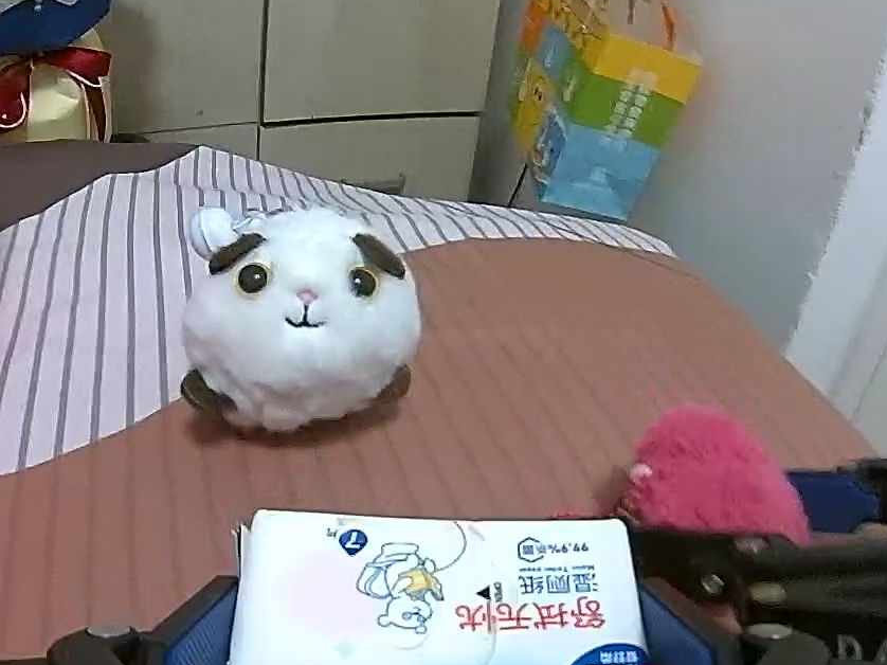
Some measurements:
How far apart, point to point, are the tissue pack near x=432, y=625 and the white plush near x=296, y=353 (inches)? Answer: Around 4.3 inches, point to point.
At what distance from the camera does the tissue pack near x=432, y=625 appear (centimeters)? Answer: 13.7 centimeters or so.
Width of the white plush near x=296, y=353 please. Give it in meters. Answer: About 0.072 meters across.
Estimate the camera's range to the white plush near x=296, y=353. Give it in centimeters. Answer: The depth is 22.4 centimeters.
